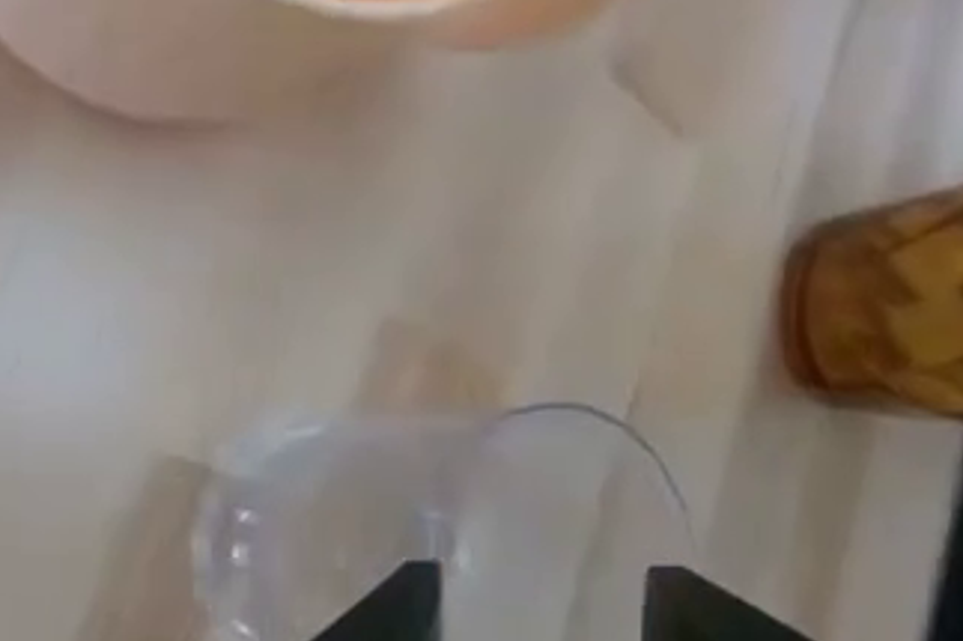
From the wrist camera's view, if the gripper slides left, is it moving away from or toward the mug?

toward

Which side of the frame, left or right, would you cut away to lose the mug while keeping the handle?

left

